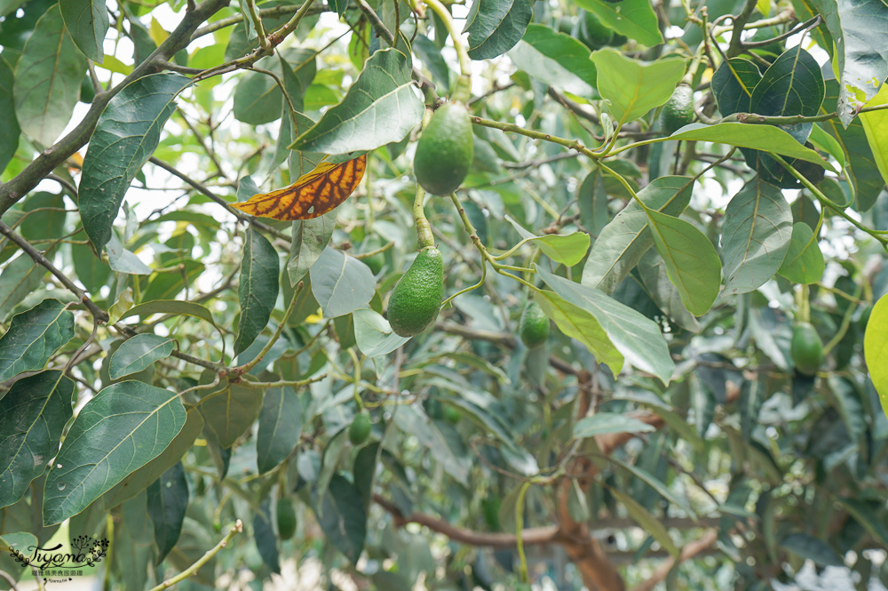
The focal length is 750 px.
Input: How wide is the brown branch at [469, 533], for grasping purposes (cm)? Round it. Use a full sentence.
Output: The span of the brown branch at [469, 533] from edge to edge is 3cm.
Input: How far back from the lens is the green leaf at [123, 148] (cm)? Round it. Use a full sentence.
Output: The z-distance from the camera to the green leaf at [123, 148] is 68cm.
Input: I'd like to know which is nearer the camera: the brown branch at [469, 533] or the yellow-orange leaf at [308, 192]. Use a full sentence.
Output: From the camera's viewpoint, the closer of the brown branch at [469, 533] and the yellow-orange leaf at [308, 192] is the yellow-orange leaf.
